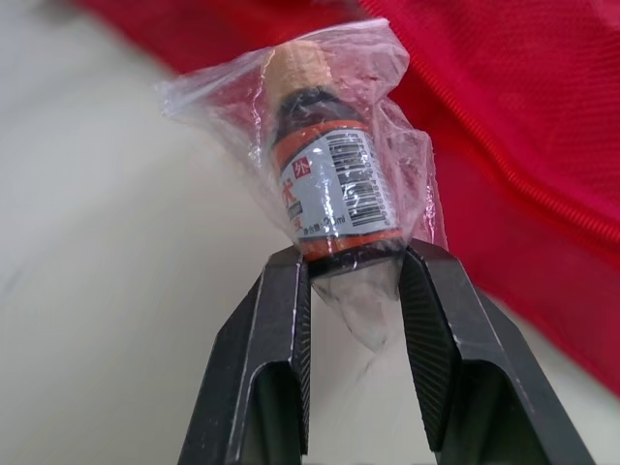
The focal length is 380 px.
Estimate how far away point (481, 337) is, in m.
0.060
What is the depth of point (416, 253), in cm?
7.9
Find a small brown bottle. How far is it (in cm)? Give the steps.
Location: (336, 199)
Edge pixels: (277, 170), (371, 139)
Apparent size = sqrt((371 - 277)**2 + (170 - 139)**2) = 99 px
Actual size ~ 2.3 cm
Distance = focal length * actual size / apparent size = 380 * 2.3 / 99 = 8.8 cm
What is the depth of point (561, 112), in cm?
14.9
